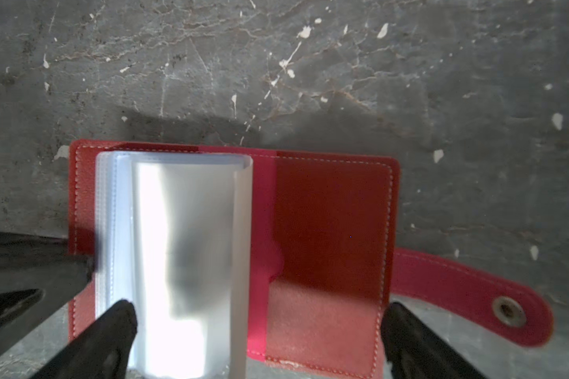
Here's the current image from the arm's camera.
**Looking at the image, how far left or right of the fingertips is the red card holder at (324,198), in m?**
right: 0.030

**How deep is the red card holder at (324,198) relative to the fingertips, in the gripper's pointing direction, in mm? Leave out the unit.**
35

